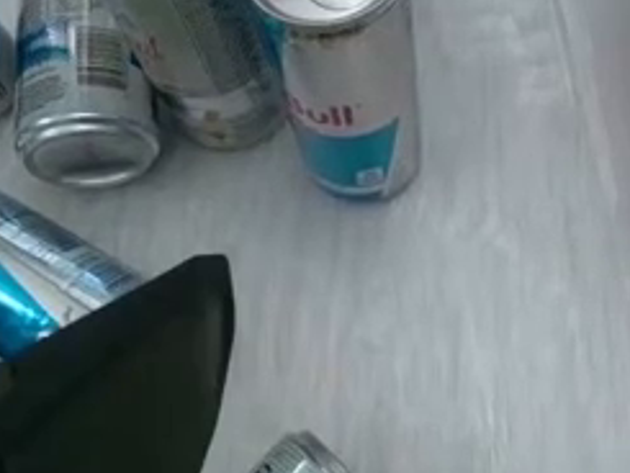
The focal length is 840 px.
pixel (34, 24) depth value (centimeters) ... 35.6
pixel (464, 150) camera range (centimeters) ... 36.8
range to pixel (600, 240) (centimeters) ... 34.4
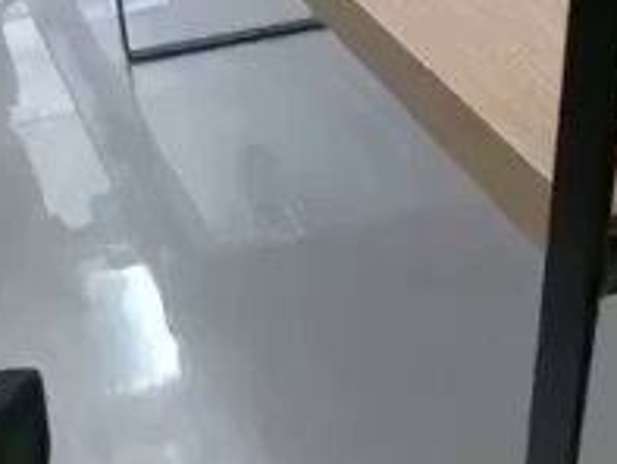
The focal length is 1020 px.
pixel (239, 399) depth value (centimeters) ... 30.7
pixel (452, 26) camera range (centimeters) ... 16.9
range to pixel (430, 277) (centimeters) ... 35.5
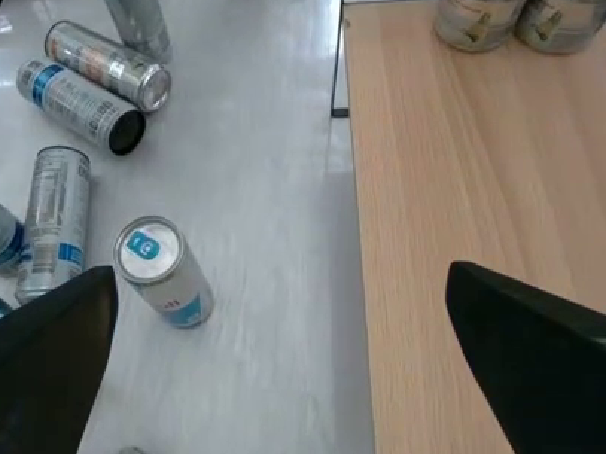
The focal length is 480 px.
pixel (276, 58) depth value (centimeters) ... 58.1
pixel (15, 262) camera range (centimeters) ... 43.5
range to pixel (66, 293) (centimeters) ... 8.2
